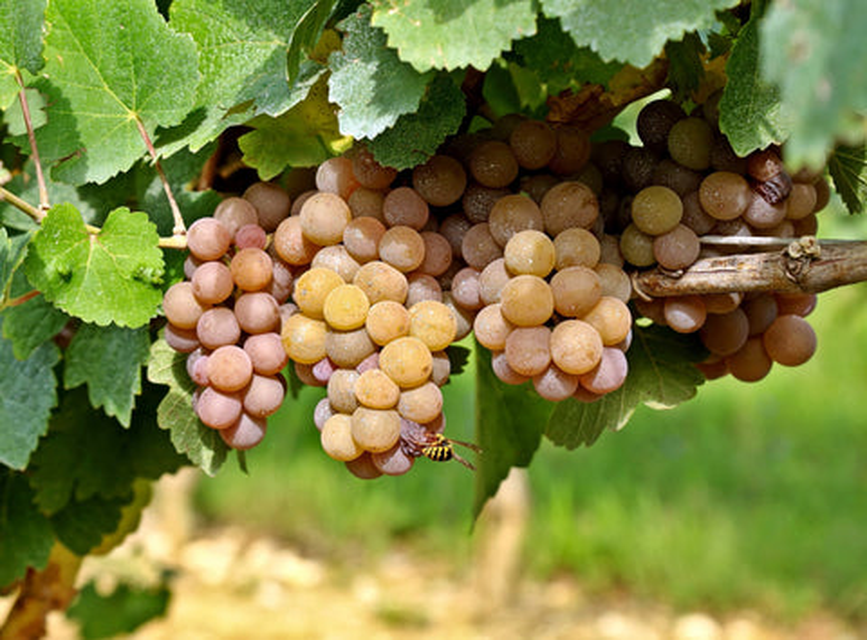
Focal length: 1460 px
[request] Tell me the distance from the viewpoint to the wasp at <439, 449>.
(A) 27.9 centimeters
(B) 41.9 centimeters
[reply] (B)
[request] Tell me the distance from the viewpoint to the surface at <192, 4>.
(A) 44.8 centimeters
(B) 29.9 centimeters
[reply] (A)
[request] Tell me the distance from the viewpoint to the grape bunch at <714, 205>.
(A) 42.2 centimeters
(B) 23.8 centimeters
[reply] (A)
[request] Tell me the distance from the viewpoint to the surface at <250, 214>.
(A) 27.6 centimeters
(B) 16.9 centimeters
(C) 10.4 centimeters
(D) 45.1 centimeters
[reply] (D)
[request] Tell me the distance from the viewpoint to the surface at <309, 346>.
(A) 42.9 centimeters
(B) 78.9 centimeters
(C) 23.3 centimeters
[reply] (A)
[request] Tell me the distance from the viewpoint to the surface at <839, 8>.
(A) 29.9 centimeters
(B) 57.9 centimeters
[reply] (A)
